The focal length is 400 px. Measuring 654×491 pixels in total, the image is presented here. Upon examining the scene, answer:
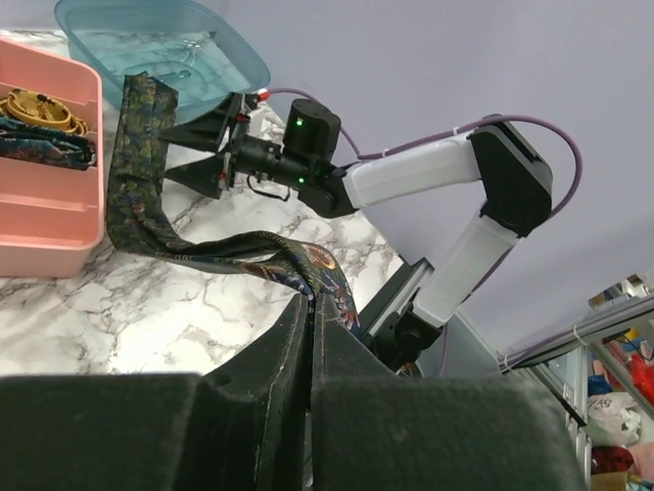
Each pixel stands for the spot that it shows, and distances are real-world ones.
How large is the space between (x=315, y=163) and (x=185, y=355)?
0.305 m

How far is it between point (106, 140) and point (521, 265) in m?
0.803

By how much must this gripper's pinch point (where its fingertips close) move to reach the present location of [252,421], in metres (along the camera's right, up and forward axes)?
(-0.003, -0.002, -0.101)

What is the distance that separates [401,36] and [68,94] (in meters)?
0.576

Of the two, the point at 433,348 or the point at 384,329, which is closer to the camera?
the point at 384,329

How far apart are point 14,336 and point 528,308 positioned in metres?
0.890

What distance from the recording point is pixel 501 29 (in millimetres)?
677

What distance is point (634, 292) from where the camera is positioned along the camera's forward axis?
75.3cm

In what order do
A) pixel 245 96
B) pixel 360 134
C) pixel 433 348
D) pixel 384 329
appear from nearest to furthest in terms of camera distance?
pixel 245 96
pixel 384 329
pixel 433 348
pixel 360 134

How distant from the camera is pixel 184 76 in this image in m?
0.797

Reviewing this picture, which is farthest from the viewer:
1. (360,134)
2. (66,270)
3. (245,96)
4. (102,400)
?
(360,134)

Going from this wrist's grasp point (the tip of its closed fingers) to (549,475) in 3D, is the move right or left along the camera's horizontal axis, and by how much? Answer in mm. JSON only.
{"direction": "right", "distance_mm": 22}

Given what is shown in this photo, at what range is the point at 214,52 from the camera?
2.962ft

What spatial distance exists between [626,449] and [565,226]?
245.9cm

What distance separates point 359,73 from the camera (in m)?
0.831

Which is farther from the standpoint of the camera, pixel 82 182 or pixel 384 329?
pixel 384 329

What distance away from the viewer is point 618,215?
70.7 cm

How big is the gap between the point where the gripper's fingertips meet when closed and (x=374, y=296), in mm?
651

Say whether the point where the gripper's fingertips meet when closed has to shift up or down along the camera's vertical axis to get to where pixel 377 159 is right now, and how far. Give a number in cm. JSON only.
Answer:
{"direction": "up", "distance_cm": 13.6}

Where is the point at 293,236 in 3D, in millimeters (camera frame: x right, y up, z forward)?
(-67, 25, 743)

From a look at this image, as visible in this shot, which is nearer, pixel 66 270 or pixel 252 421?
pixel 252 421

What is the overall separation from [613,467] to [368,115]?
2.442 m

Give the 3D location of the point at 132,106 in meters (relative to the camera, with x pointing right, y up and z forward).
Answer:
(-0.262, 0.190, 0.526)

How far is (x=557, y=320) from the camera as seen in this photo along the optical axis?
849mm

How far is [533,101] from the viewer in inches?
27.49

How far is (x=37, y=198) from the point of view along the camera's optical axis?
50.2 centimetres

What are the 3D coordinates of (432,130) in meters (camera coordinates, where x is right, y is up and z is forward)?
(0.208, 0.242, 0.806)
